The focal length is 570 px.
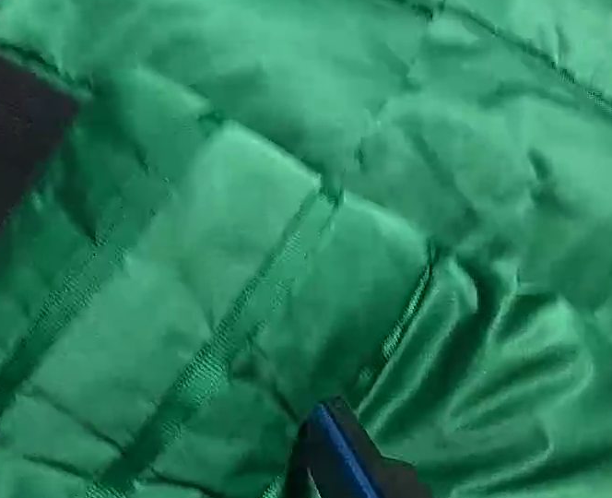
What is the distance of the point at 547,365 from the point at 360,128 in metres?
0.091

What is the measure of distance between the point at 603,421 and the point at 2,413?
16.2cm

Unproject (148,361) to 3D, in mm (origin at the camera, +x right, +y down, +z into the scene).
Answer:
(-38, 28, 134)

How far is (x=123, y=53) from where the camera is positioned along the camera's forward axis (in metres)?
0.188

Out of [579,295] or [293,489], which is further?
[579,295]

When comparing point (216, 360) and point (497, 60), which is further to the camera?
point (497, 60)

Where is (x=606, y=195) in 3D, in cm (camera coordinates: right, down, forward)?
(10.0, -1.6, 16.7)

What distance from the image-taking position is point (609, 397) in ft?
0.464

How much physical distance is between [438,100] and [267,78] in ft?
0.187

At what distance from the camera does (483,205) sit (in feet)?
0.557

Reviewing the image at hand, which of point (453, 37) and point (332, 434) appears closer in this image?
point (332, 434)

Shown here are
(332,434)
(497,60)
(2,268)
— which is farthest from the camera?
(497,60)

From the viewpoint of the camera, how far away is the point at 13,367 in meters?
0.133

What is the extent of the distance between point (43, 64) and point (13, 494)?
155 mm

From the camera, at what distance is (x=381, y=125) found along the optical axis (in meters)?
0.178

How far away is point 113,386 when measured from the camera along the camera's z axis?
0.131m

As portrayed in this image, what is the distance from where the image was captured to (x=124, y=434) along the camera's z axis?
0.126m

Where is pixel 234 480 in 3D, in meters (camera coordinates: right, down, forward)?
(-0.014, 0.054, 0.126)

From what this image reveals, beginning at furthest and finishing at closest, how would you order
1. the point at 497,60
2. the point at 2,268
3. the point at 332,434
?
the point at 497,60
the point at 2,268
the point at 332,434

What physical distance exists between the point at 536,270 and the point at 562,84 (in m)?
0.072

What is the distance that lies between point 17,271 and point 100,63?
0.283 ft

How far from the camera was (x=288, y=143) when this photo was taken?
0.176 m

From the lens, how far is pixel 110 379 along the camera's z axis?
0.431 feet
